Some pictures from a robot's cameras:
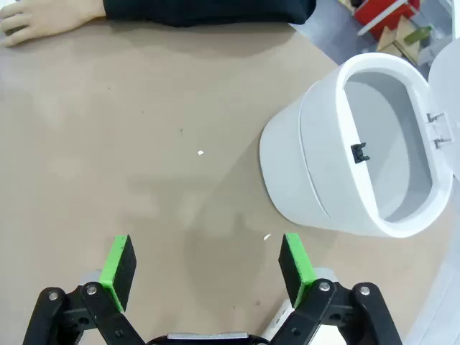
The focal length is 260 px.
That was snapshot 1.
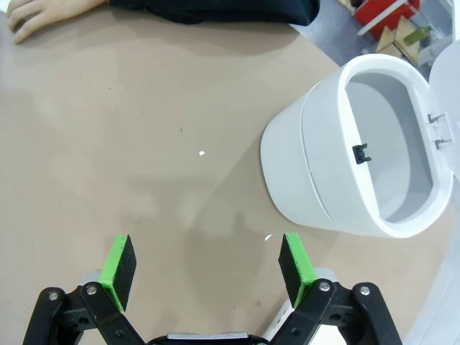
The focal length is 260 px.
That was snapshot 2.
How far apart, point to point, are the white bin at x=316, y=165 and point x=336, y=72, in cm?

Approx. 6.6 centimeters.

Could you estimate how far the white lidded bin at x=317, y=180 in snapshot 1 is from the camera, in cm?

Approx. 17.9 centimeters.

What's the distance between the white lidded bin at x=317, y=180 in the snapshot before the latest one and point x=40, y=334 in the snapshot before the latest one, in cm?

Approx. 18.2 centimeters.

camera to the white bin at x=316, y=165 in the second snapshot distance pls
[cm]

Approx. 17.4 centimeters.

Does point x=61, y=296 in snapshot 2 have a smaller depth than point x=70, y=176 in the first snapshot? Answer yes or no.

Yes.

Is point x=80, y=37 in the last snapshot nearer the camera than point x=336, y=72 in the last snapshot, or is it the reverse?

Point x=336, y=72 in the last snapshot.

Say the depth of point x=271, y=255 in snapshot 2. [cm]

Approx. 26.4 centimeters.

